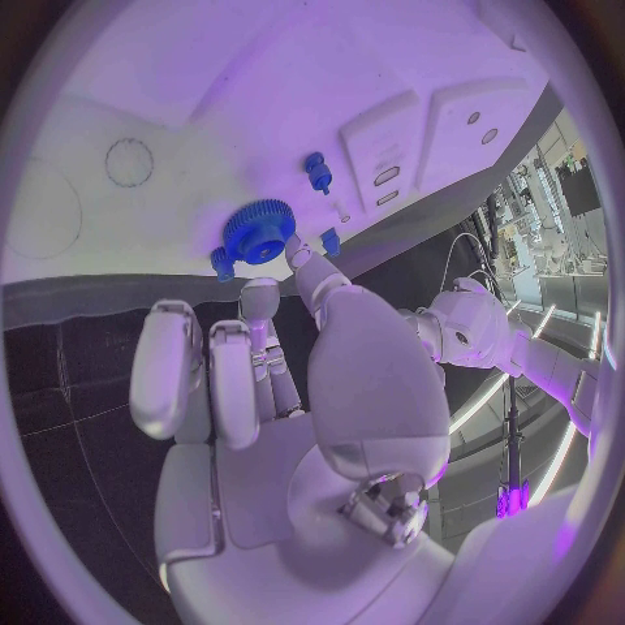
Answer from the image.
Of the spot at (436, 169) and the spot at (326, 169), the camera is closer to the spot at (326, 169).
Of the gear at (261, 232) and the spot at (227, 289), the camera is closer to the gear at (261, 232).
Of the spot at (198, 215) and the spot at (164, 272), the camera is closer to the spot at (198, 215).
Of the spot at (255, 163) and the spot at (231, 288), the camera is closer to the spot at (255, 163).
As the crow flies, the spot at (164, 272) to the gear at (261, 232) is 9.6 cm.
